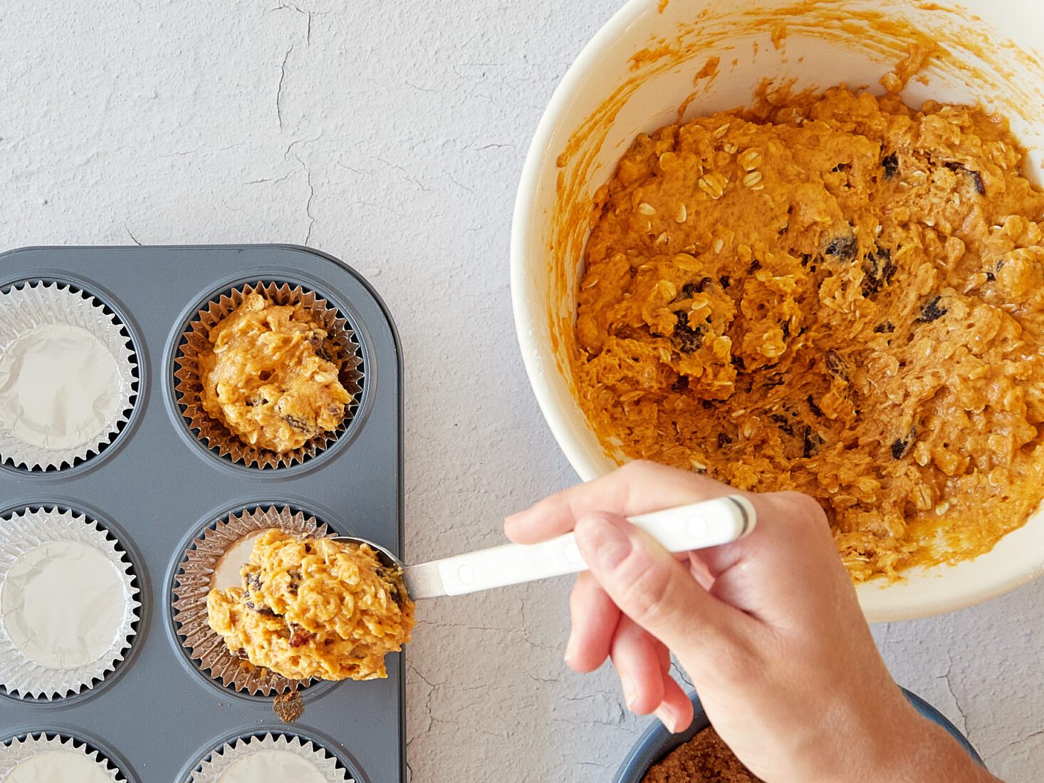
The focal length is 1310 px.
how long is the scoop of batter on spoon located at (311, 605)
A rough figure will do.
Best guess, 3 in.
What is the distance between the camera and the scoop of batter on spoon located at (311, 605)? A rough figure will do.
It's 17 in away.
